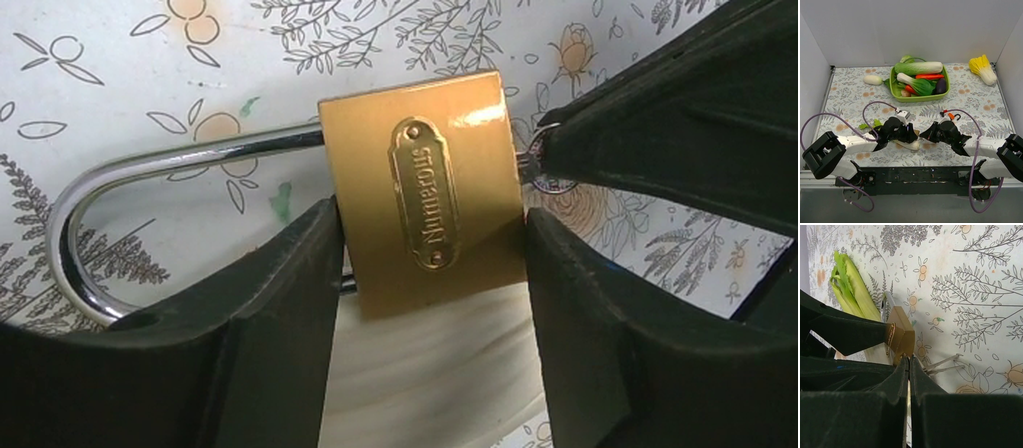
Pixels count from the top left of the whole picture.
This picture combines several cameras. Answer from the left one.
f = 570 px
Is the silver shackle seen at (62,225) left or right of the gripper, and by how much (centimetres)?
9.4 cm left
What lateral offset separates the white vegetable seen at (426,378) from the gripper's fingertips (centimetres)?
0.3 cm left
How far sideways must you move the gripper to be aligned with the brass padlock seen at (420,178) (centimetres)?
0.3 cm left
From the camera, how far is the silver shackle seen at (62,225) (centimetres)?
14.1 cm
